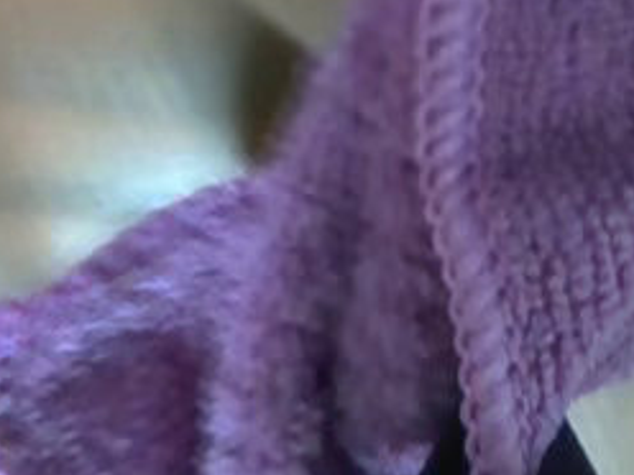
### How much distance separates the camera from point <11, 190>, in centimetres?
From the viewpoint of this photo, point <11, 190> is 11.4 centimetres away.

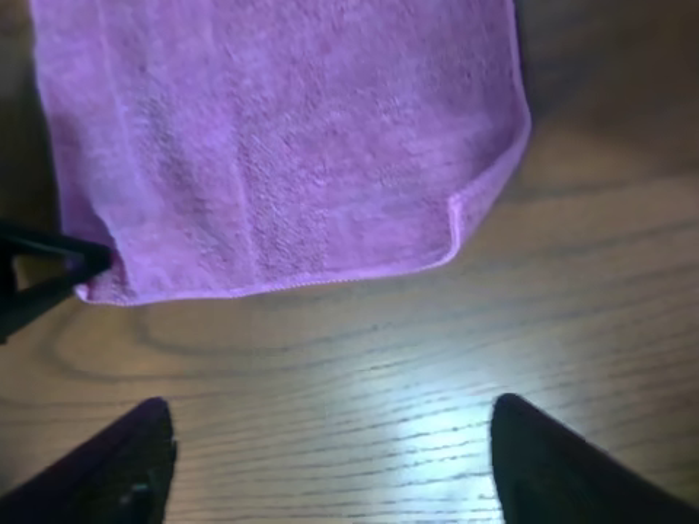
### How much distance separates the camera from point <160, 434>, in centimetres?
From the viewpoint of this photo, point <160, 434> is 9.1 centimetres away.

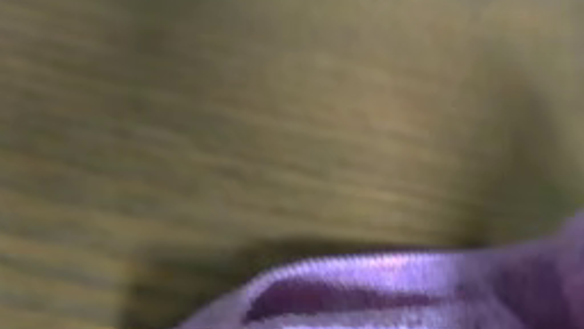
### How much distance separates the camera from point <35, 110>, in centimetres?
From the viewpoint of this photo, point <35, 110> is 21.3 centimetres away.

